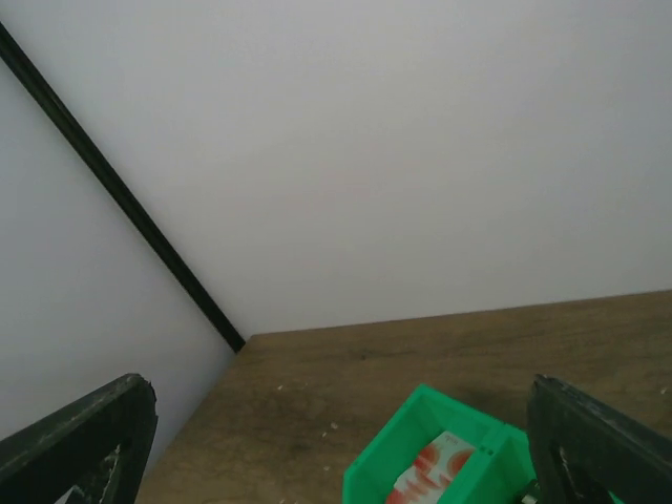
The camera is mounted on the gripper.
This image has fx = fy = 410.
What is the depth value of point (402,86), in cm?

54.3cm.

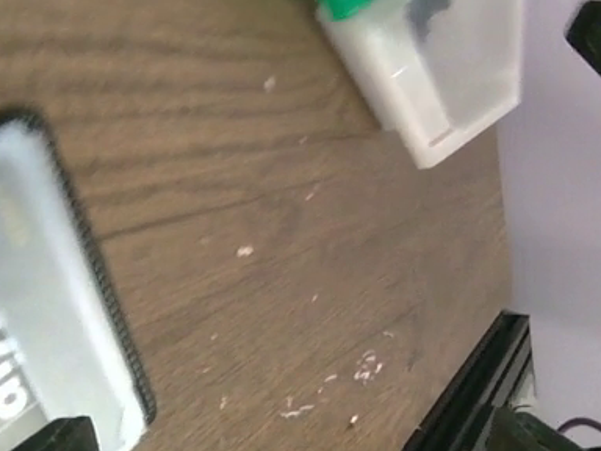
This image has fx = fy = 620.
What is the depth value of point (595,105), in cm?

65.0cm.

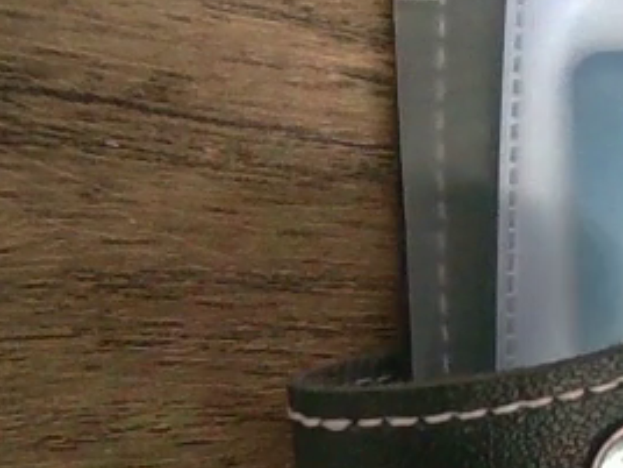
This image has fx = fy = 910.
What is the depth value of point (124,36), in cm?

8.3cm.

